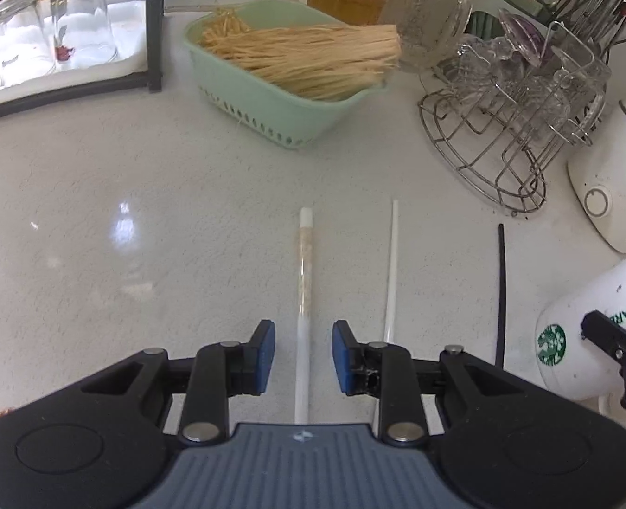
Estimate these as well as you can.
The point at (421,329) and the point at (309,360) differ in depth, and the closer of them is the point at (309,360).
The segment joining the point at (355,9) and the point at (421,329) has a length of 12.0in.
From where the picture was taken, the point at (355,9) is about 11.2in away.
